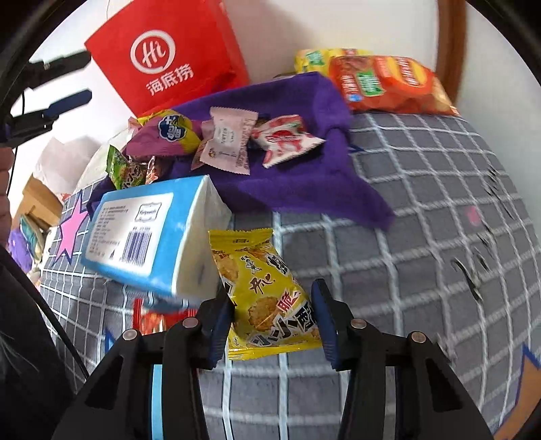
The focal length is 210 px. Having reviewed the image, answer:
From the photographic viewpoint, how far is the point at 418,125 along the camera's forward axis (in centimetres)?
20.1

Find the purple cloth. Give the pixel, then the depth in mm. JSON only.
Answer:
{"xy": [304, 183], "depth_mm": 150}

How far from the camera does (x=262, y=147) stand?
8.20 inches

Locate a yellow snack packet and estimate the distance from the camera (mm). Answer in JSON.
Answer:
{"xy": [267, 294], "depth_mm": 102}

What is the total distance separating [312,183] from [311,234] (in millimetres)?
42

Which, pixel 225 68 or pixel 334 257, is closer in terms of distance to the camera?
pixel 334 257

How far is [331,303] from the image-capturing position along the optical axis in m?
0.091

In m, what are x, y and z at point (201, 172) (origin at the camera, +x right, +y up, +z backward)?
(-0.085, 0.068, -0.225)

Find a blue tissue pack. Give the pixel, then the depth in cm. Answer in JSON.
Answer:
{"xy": [142, 237], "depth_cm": 12.8}

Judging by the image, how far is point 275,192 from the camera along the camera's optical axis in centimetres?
16.0

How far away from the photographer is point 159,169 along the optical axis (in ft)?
0.757

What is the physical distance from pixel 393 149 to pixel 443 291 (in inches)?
6.08

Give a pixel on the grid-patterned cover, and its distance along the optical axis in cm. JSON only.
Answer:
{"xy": [423, 217], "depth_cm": 14.8}

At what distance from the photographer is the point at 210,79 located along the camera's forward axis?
262mm

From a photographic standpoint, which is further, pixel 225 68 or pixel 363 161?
pixel 225 68

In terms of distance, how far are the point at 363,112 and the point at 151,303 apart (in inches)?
13.00

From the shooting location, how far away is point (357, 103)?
210 millimetres

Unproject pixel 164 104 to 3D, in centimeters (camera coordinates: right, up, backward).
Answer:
(-20.4, 23.2, -29.2)

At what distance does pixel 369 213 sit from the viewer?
0.504 ft

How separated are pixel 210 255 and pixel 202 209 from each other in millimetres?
35

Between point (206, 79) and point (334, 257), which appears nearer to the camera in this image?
point (334, 257)
